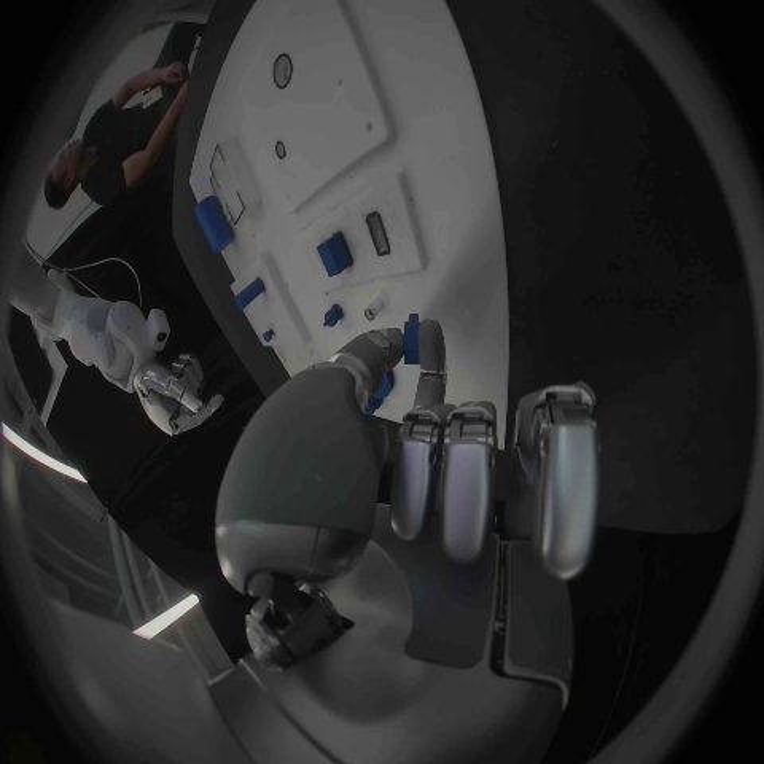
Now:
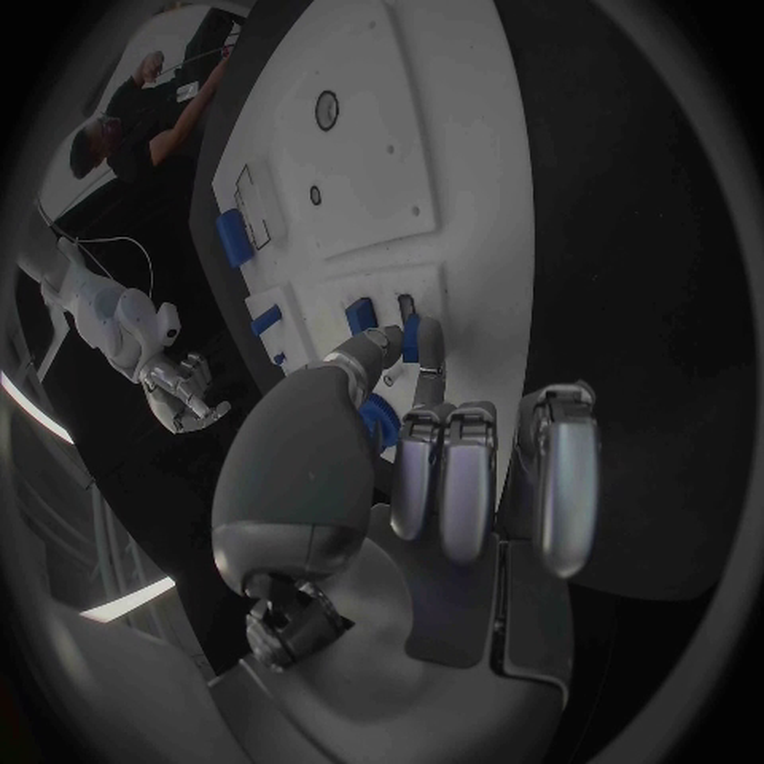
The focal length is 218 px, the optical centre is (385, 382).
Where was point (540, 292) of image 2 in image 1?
[503, 172]
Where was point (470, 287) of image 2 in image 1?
[433, 187]
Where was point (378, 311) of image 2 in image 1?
[349, 241]
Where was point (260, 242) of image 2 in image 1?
[236, 215]
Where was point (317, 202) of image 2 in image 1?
[283, 156]
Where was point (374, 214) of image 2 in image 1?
[333, 145]
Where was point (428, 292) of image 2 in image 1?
[393, 202]
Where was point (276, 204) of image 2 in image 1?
[247, 175]
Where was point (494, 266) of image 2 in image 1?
[452, 158]
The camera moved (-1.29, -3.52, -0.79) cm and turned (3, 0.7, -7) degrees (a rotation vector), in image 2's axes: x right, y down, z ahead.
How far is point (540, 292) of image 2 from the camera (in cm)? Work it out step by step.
Same point in image 1: (503, 172)
Lens distortion: too large to triangulate
Depth by eye: about 9.5 cm
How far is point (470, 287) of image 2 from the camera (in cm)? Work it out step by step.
Same point in image 1: (433, 187)
Lens distortion: too large to triangulate
Depth by eye: about 11.6 cm
